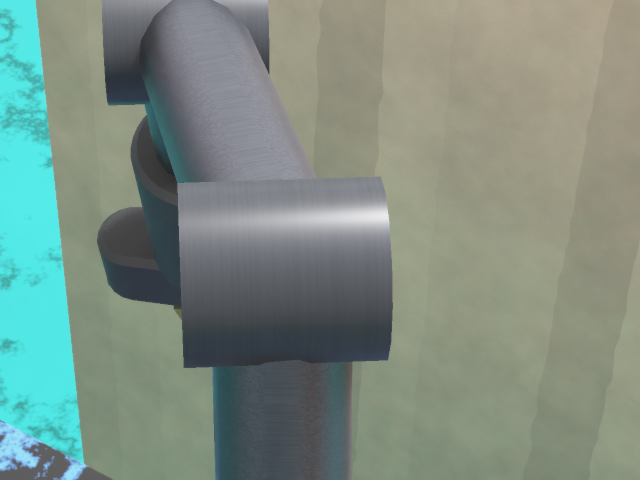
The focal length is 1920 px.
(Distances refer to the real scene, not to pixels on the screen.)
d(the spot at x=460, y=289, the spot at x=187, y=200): 0.615 metres
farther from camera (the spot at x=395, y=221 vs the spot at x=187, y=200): the spot at x=395, y=221
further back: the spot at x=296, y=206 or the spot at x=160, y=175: the spot at x=160, y=175
